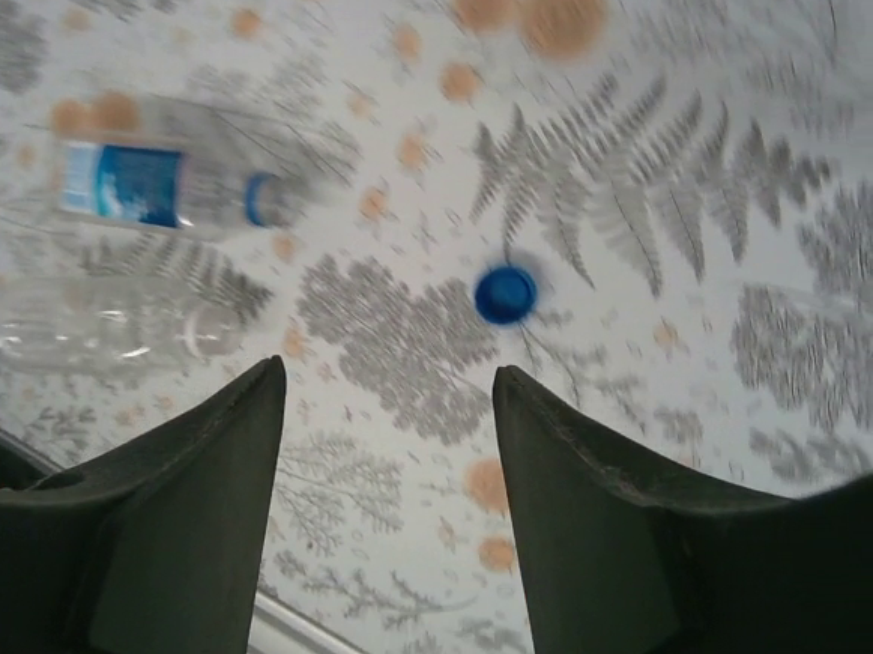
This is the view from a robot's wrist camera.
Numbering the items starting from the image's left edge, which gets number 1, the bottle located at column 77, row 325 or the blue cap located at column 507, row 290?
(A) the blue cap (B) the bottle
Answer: B
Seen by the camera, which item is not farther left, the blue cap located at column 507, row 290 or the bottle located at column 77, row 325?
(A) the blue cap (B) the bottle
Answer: A
